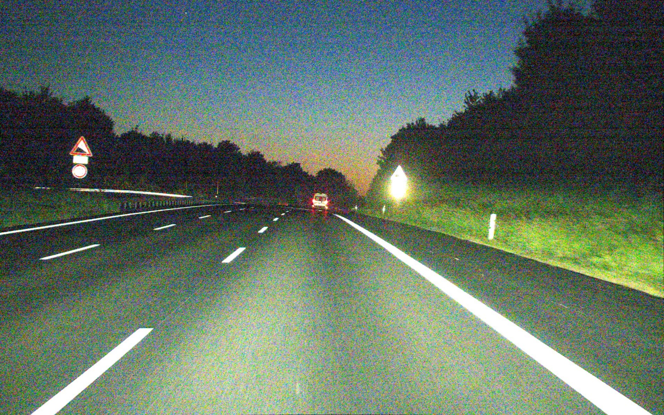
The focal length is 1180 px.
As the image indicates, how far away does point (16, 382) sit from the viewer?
9.22m

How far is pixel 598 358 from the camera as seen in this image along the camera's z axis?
35.3ft

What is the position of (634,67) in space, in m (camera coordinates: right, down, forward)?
(9.71, -4.31, 37.80)

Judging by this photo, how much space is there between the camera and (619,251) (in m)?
24.1

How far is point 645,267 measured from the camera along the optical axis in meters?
21.4

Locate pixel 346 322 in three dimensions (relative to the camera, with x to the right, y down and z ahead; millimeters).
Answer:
(191, 1359, 13549)

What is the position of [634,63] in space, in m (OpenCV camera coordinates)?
(9.68, -4.42, 37.71)

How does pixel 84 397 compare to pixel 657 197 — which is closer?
pixel 84 397

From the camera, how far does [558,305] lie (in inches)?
627

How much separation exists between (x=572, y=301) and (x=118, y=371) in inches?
332

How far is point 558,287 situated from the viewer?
738 inches

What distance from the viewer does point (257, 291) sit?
17.3 metres

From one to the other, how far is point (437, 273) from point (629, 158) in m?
13.5

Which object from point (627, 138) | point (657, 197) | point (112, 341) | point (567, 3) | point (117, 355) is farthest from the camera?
point (567, 3)

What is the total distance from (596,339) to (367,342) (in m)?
2.37

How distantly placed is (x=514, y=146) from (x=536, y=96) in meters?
4.15

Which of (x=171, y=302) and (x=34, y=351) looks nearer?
(x=34, y=351)

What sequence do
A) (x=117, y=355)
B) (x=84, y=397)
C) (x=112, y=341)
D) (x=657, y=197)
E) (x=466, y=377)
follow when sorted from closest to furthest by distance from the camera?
(x=84, y=397) < (x=466, y=377) < (x=117, y=355) < (x=112, y=341) < (x=657, y=197)

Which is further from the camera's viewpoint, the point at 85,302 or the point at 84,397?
the point at 85,302

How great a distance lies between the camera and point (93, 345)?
447 inches

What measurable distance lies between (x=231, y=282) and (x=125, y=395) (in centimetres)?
1002

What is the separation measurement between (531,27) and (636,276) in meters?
43.2

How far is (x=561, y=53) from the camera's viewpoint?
5914cm
